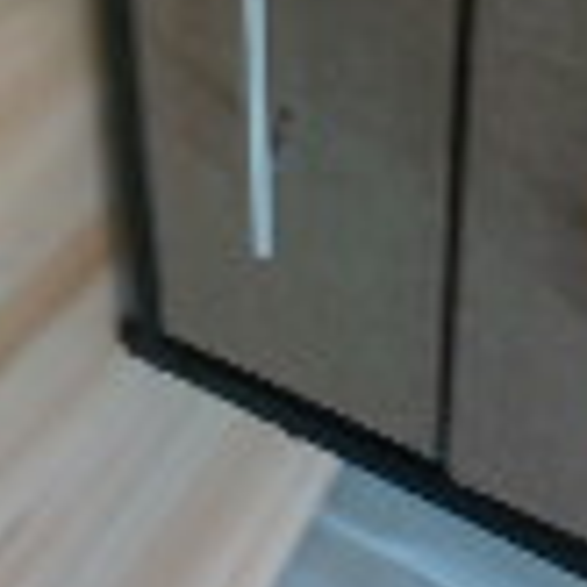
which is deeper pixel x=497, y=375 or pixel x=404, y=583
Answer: pixel x=404, y=583
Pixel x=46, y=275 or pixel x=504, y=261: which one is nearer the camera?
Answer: pixel x=504, y=261
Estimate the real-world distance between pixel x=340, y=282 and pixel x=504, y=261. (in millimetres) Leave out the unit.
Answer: 114
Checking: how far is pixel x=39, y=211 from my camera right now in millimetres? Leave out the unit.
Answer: 576
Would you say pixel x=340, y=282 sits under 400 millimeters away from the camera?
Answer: Nope.
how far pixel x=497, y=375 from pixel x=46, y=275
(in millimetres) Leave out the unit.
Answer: 295
